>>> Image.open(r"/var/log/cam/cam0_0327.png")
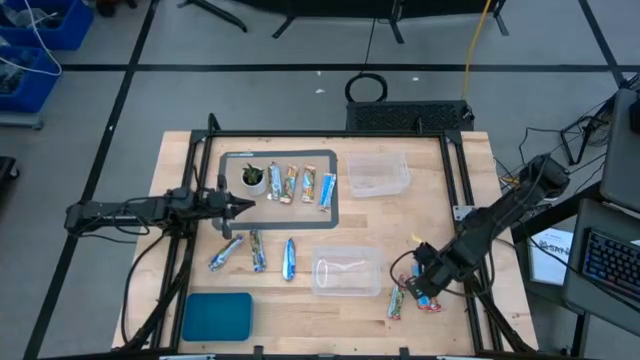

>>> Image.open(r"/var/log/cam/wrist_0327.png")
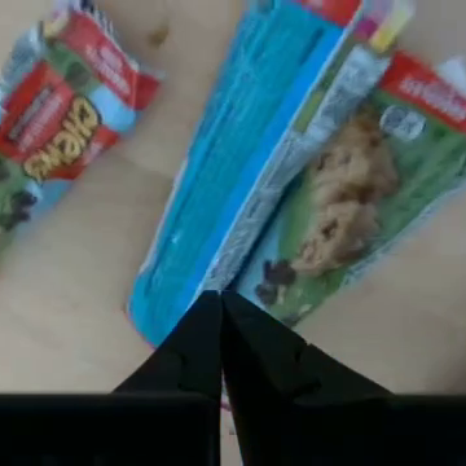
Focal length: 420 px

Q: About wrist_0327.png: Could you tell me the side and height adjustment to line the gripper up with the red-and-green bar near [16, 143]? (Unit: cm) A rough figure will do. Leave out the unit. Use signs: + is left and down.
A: (6, -4)
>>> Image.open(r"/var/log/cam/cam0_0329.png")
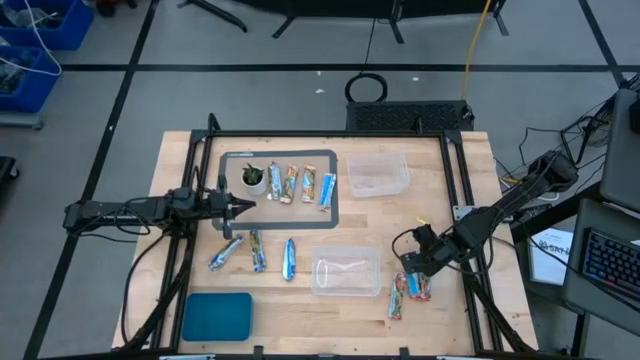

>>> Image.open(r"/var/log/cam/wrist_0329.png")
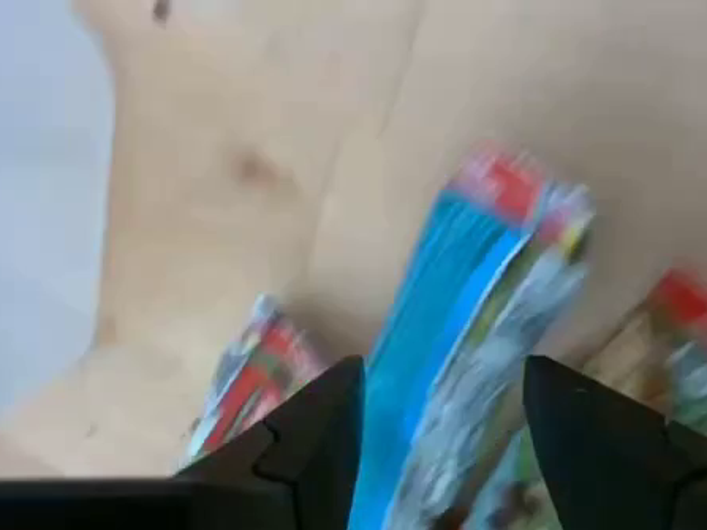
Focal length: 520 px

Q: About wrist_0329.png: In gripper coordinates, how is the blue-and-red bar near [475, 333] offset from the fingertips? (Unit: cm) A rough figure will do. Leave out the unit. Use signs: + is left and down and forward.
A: (-1, -1, 1)
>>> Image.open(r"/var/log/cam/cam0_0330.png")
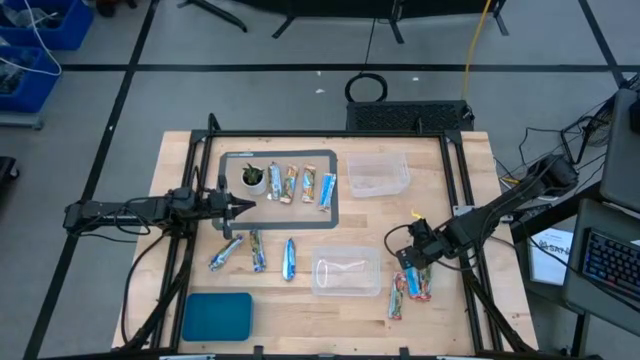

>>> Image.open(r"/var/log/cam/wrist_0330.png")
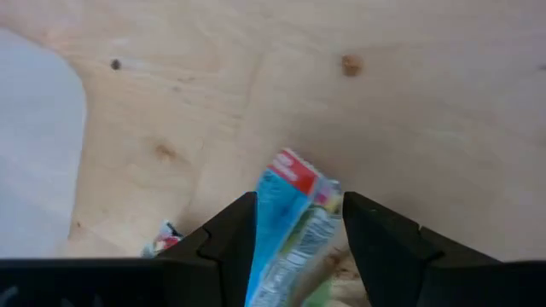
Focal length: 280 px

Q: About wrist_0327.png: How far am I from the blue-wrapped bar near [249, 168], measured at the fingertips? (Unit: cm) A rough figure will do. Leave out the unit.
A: 4
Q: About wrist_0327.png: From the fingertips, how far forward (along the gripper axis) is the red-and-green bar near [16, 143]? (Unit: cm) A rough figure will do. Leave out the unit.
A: 4
